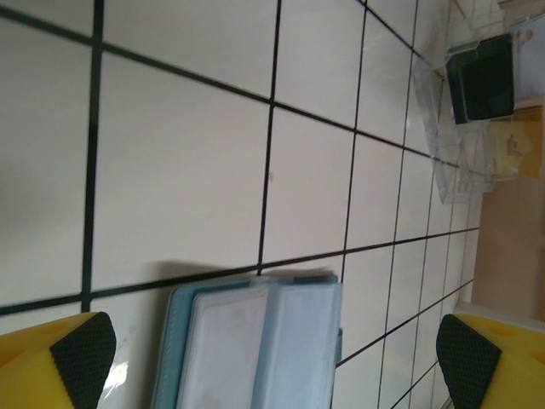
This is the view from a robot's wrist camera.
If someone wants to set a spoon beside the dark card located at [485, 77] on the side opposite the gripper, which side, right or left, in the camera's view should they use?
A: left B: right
B
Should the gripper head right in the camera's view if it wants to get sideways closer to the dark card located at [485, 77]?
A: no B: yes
B
